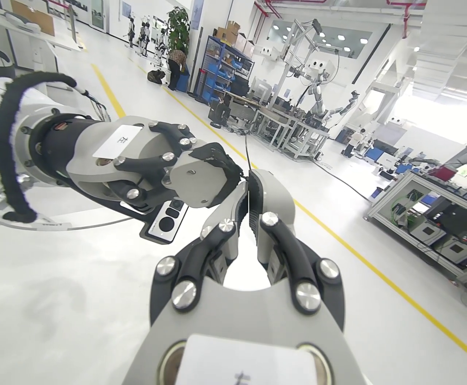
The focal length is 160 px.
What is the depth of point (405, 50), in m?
4.676
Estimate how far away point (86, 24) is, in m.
5.267
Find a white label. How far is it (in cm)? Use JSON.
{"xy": [116, 141], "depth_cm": 13.0}
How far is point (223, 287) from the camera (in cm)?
6.1
